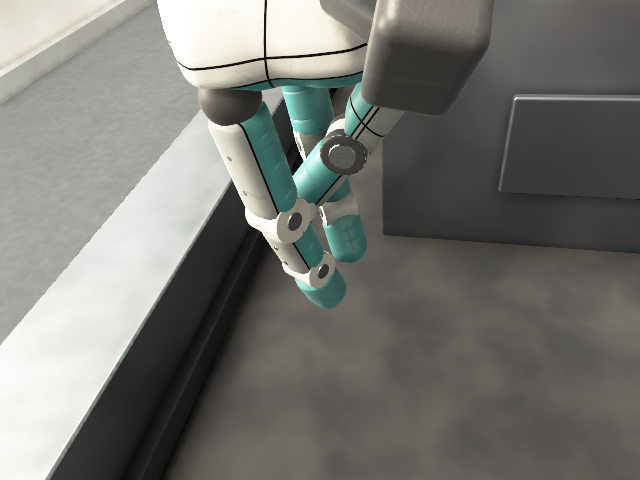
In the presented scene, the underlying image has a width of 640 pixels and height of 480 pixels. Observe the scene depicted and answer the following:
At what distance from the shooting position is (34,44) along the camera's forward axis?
125.54 inches

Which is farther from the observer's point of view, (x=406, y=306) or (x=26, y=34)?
(x=26, y=34)

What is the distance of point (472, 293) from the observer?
347 mm

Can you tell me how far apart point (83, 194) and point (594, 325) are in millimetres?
2131

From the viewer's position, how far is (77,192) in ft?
6.93

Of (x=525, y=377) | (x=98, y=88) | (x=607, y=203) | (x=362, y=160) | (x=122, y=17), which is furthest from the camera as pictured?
(x=122, y=17)

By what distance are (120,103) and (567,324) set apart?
2852 millimetres

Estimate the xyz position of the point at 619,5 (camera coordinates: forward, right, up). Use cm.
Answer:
(26.3, 15.6, 12.2)

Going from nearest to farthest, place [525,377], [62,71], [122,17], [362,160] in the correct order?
[362,160] < [525,377] < [62,71] < [122,17]

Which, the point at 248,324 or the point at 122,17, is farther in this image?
the point at 122,17

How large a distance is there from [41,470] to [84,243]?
180.1 cm

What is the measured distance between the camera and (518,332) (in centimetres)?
31.9

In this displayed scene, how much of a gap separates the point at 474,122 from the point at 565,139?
0.06 meters

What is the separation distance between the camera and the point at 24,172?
7.484ft

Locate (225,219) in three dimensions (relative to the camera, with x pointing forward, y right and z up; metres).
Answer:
(0.349, -0.065, 0.014)

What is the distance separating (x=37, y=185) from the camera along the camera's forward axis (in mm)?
2184

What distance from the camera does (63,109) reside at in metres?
2.77

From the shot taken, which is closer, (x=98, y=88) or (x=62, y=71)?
(x=98, y=88)

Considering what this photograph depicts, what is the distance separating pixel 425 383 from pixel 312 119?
0.17 m

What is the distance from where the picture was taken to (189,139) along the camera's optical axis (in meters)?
0.41

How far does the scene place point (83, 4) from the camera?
358.0cm

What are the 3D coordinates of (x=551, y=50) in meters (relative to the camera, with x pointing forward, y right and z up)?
(0.285, 0.130, 0.106)

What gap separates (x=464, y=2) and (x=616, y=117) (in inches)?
10.60
